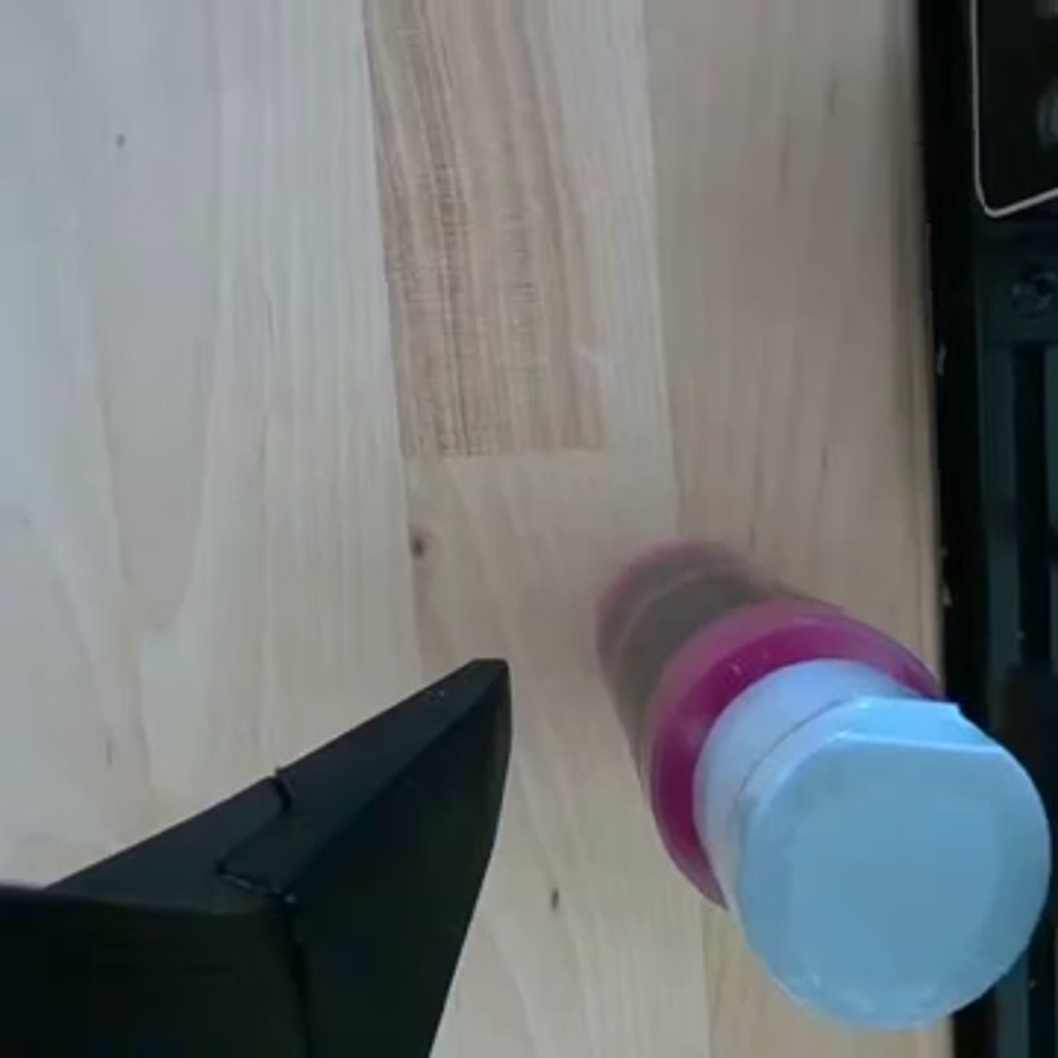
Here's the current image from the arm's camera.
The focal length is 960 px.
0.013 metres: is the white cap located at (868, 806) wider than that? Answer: yes
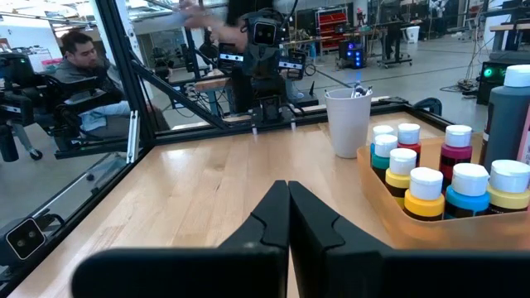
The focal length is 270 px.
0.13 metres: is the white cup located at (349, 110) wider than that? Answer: no
